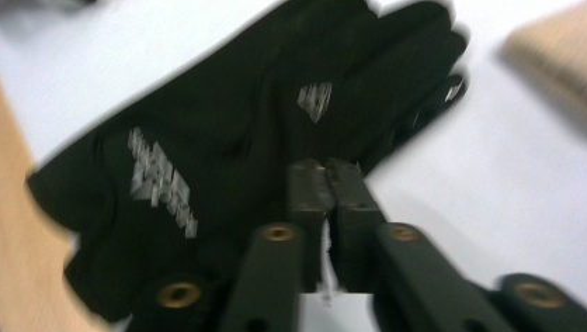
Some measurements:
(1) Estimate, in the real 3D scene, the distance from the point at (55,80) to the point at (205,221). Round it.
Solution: 16cm.
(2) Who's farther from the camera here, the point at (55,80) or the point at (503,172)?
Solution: The point at (55,80).
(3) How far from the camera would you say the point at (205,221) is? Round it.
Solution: 14cm.
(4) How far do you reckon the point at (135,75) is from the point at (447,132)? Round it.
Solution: 19cm.
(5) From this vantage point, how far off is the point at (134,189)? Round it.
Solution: 15cm.
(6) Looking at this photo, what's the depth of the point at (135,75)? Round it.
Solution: 20cm.
